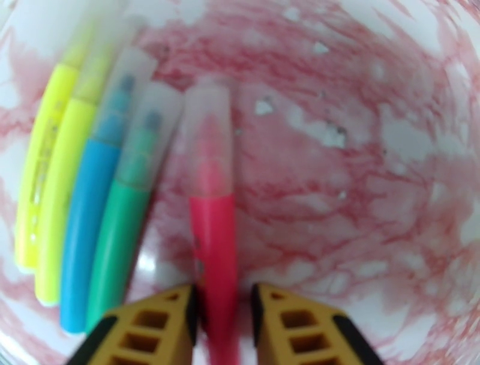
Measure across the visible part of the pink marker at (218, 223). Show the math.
Actual span ≈ 1.4 cm
Opposite edges: (191, 225), (234, 223)
Span in the image = sqrt((234 - 191)^2 + (225 - 223)^2) = 43 px
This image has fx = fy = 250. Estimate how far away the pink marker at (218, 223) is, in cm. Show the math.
Depth = focal length * actual span / span in the image = 250 * 1.4 / 43 = 8.1 cm
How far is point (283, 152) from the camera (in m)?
0.090
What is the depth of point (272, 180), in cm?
9.1
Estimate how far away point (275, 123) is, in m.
0.090
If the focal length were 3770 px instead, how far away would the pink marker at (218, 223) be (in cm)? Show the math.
Depth = focal length * actual span / span in the image = 3770 * 1.4 / 43 = 122.7 cm
